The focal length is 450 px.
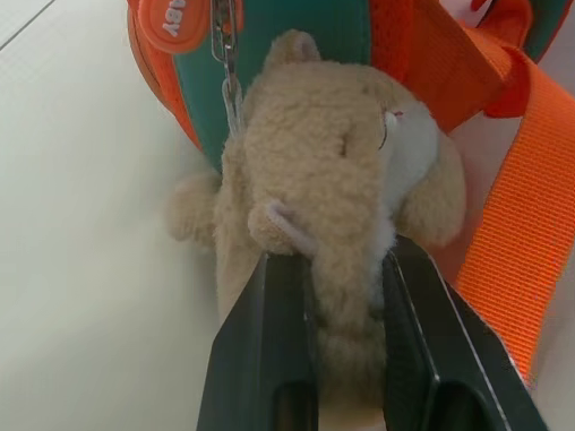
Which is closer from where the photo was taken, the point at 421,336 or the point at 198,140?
the point at 421,336

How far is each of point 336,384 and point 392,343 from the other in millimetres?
11

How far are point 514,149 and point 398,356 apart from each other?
8.0cm

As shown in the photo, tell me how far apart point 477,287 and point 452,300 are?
0.045 metres

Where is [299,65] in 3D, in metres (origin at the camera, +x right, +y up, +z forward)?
(0.002, 0.032, 0.094)

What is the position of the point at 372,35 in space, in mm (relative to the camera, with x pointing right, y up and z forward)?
(20, 43, 105)

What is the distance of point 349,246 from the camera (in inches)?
3.01

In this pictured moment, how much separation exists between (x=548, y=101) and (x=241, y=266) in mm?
99

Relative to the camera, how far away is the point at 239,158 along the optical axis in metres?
0.096

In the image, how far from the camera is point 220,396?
61mm

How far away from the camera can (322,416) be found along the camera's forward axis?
7.5cm

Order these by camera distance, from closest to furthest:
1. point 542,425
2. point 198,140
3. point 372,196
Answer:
1. point 542,425
2. point 372,196
3. point 198,140

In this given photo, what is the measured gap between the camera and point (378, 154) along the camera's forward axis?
0.084 m

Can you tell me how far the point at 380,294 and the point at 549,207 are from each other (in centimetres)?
6.5

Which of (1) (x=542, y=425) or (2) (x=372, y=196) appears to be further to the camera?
(2) (x=372, y=196)

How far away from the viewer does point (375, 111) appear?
0.288 ft

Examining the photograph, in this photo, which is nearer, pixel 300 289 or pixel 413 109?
pixel 300 289

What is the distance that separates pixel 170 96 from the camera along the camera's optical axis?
12.4cm

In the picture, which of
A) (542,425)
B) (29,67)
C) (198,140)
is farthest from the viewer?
(29,67)

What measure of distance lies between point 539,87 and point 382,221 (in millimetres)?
84

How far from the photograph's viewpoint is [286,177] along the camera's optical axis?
82mm

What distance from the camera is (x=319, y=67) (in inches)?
3.72

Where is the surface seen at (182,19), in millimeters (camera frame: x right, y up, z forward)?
(-22, 41, 92)
